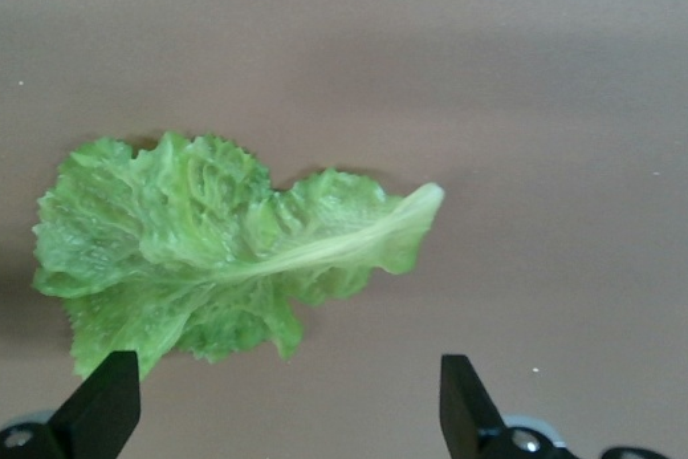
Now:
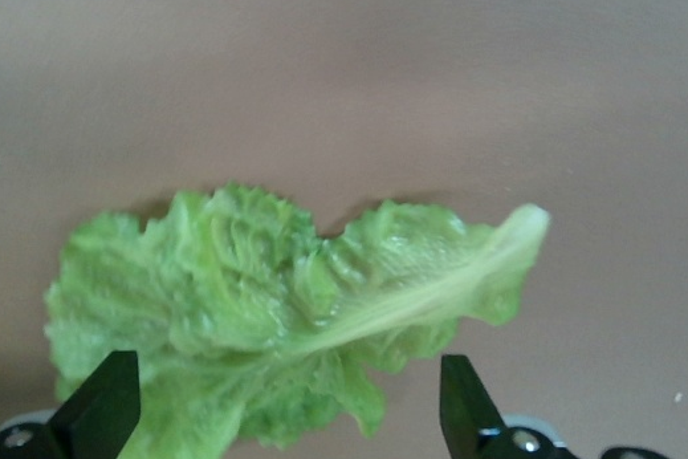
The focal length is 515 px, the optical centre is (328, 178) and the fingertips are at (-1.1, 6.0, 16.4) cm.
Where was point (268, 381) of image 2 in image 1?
[211, 299]
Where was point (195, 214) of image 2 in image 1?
[178, 151]
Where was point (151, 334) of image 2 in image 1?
[123, 245]
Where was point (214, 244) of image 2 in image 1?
[188, 179]
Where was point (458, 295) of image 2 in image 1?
[368, 242]
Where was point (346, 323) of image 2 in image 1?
[281, 256]
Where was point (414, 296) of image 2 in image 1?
[336, 240]
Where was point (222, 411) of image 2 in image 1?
[170, 316]
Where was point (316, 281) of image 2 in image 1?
[264, 221]
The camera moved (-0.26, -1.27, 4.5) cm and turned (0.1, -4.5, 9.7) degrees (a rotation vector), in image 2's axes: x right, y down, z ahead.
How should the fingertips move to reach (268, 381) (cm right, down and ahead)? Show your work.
Same point in image 1: (211, 299)
Lens distortion: small
Without the rotation = (211, 299) rotated by (-0.1, 4.5, -9.7) degrees = (274, 313)
Shift in y = 313 − 381 = -68 px
Pixels from centre = 313 − 178 = 135 px
Depth = (focal length × move down − pixels from centre × move ahead) / shift = (515 × (-1.27) − 135 × 4.5) / (-68) = (-654.05 − 607.5) / (-68) = -1261.55 / (-68) = 18.6 cm
Right of the camera = (x − centre x) × depth / focal length = (268 − 328) × 18.6 / 515 = -2.2 cm
Down from the camera = (y − centre y) × depth / focal length = (381 − 178) × 18.6 / 515 = 7.3 cm
Offset = (right, down, depth) − fingertips = (-2.2, 7.3, 18.6) − (-1.1, 6.0, 16.4) = (-1.1, 1.3, 2.2) cm
Between the fingers? no
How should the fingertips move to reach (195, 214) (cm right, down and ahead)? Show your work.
Same point in image 1: (178, 151)
Lens distortion: small
Without the rotation = (178, 151) rotated by (-0.1, 4.5, -9.7) degrees = (219, 174)
Shift in y = 174 − 214 = -40 px
Pixels from centre = 174 − 178 = -4 px
Depth = (focal length × move down − pixels from centre × move ahead) / shift = (515 × (-1.27) − (-4) × 4.5) / (-40) = (-654.05 − (-18)) / (-40) = -636.05 / (-40) = 15.9 cm
Right of the camera = (x − centre x) × depth / focal length = (195 − 328) × 15.9 / 515 = -4.1 cm
Down from the camera = (y − centre y) × depth / focal length = (214 − 178) × 15.9 / 515 = 1.1 cm
Offset = (right, down, depth) − fingertips = (-4.1, 1.1, 15.9) − (-1.1, 6.0, 16.4) = (-3.0, -4.9, -0.5) cm
Between the fingers? no
